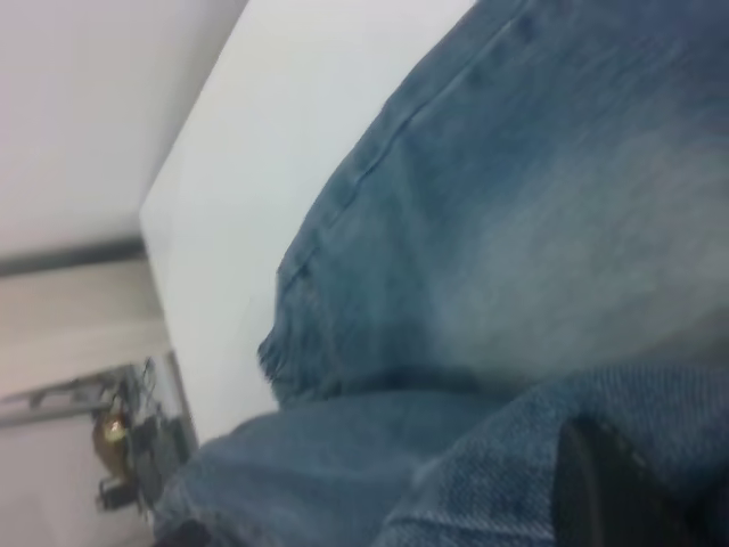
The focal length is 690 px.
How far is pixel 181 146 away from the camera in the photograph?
65.0 centimetres

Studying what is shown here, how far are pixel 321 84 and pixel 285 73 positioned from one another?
0.157 ft

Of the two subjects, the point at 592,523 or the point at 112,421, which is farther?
the point at 112,421

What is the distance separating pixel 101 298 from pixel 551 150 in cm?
80.2

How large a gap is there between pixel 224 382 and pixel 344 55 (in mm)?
431

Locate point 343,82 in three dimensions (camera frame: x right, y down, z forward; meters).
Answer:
(-0.008, -0.101, 0.356)

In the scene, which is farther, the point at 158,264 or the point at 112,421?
the point at 112,421

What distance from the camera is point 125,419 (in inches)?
81.04

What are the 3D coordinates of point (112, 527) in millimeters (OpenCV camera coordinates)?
(-940, 948, 2676)

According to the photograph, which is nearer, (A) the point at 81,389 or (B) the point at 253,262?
(B) the point at 253,262

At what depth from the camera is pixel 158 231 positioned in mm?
805

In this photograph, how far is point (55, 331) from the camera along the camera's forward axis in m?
0.89

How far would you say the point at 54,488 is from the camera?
2.63 m

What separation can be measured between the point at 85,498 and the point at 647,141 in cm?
284.0

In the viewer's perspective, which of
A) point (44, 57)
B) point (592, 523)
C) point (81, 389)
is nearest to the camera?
point (592, 523)

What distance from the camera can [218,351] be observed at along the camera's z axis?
69.5cm

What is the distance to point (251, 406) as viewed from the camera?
64.0 centimetres

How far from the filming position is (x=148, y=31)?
492mm

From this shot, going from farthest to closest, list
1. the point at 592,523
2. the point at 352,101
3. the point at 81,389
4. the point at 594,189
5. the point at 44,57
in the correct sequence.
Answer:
the point at 81,389 → the point at 44,57 → the point at 352,101 → the point at 594,189 → the point at 592,523

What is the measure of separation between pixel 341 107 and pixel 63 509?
8.857ft

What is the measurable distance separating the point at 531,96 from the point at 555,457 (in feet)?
0.46

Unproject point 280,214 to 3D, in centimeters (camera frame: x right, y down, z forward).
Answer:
(-5.3, -4.4, 47.3)

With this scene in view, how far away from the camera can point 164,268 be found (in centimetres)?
82.1
